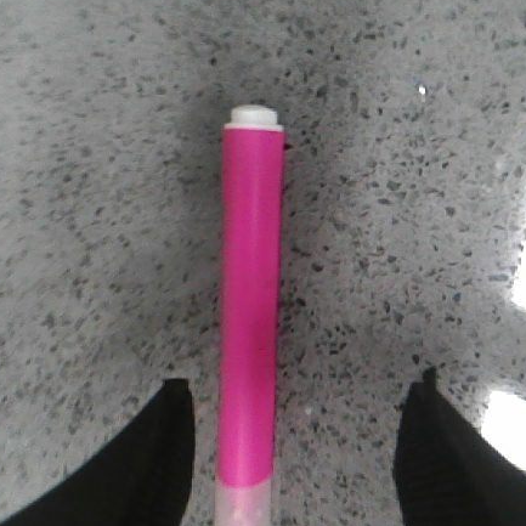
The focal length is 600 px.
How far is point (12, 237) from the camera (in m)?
0.184
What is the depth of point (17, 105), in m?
0.179
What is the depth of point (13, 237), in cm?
18.4
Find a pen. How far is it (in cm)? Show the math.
Position in the image: (250, 303)
Opposite edges: (222, 337), (276, 338)
Size in the image = sqrt((276 - 222)^2 + (338 - 337)^2) = 54 px
Actual size ≈ 1.5 cm
Depth = focal length * actual size / size in the image = 600 * 1.5 / 54 = 16.7 cm
